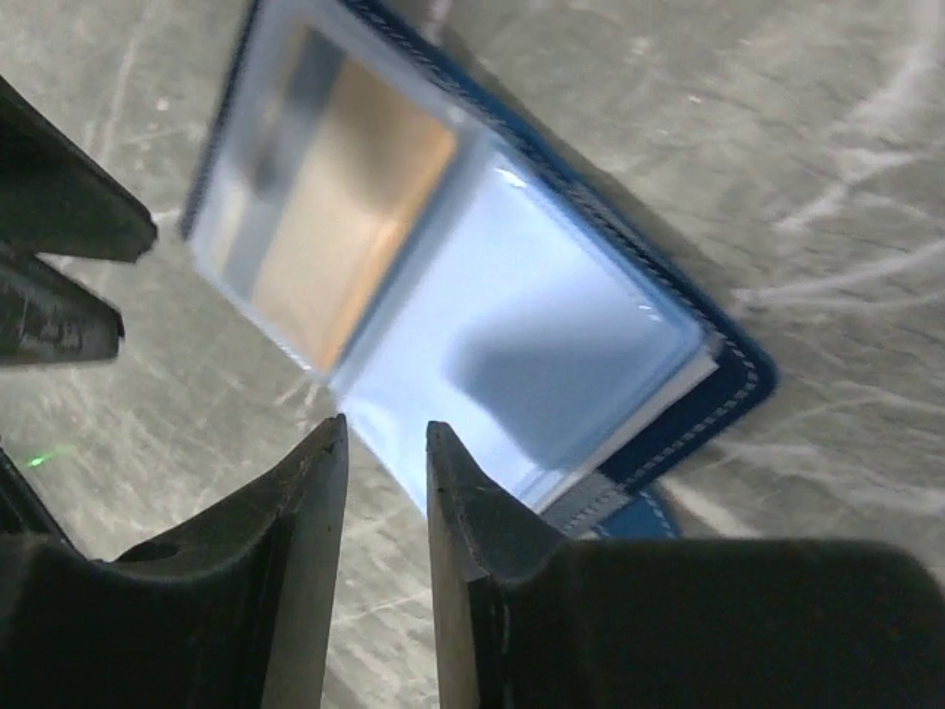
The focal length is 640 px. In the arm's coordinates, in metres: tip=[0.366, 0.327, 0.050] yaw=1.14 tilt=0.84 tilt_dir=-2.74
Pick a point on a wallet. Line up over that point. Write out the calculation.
Wallet: pixel (399, 232)
Where the gripper would land: (446, 398)
Gap right in the image ≈ -0.016 m
Gap up in the image ≈ 0.042 m
Image right, in the arm's axes = (cos(yaw), sin(yaw)) = (cos(1.14), sin(1.14)) = (0.418, 0.909)
Image up, in the arm's axes = (-sin(yaw), cos(yaw)) = (-0.909, 0.418)
Move = gap right × image right + gap up × image up = -0.016 × (0.418, 0.909) + 0.042 × (-0.909, 0.418) = (-0.045, 0.003) m
New position = tip + move = (0.366, 0.327) + (-0.045, 0.003) = (0.321, 0.330) m
Length of the move = √((-0.045)² + 0.003²) = 0.045 m
Lined up before the move (within 0.02 m)? 0.045 ≥ 0.02, so no
